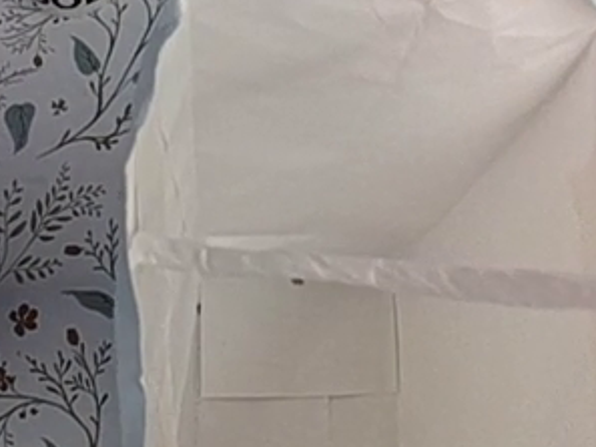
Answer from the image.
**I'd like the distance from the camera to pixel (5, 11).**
Looks like 0.41 m.

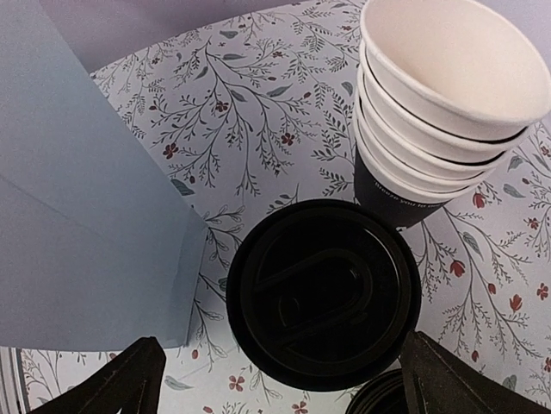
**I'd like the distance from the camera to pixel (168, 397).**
Looks like 0.20 m.

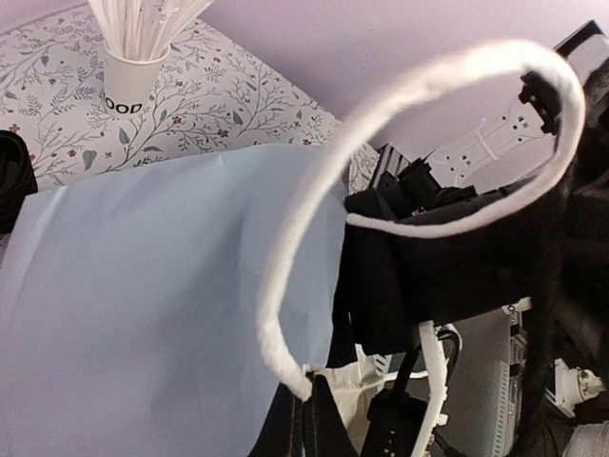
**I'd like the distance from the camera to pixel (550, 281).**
Looks like 0.08 m.

